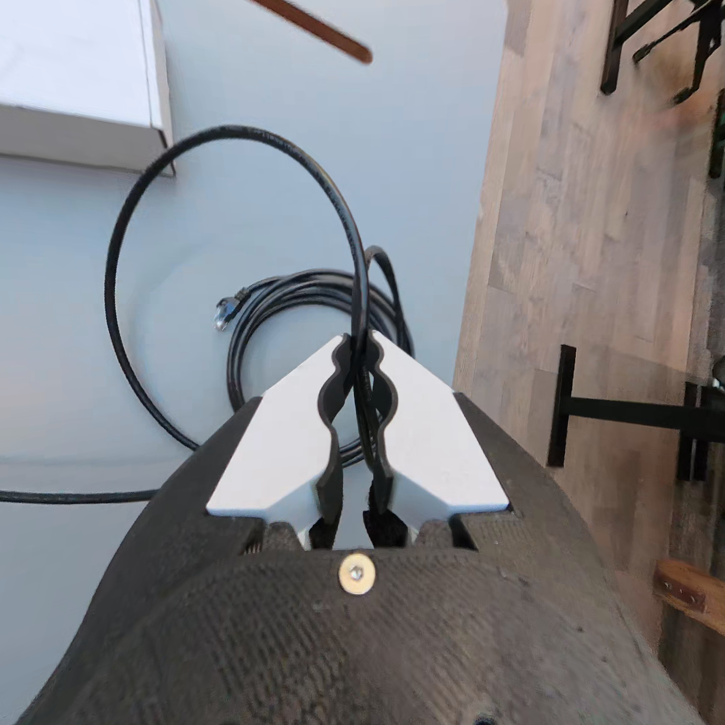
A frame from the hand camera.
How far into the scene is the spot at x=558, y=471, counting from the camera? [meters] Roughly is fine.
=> Close to 1.42 meters.
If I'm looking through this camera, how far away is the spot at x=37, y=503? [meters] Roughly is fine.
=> Roughly 0.21 meters from the viewpoint.
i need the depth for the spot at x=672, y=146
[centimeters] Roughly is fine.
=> The camera is 175 centimeters from the spot at x=672, y=146.
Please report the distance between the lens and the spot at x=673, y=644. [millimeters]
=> The depth is 1725 millimeters.
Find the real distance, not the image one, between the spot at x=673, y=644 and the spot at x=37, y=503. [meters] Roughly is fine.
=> Somewhere around 2.92 meters.
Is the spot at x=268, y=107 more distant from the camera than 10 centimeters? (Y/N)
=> Y
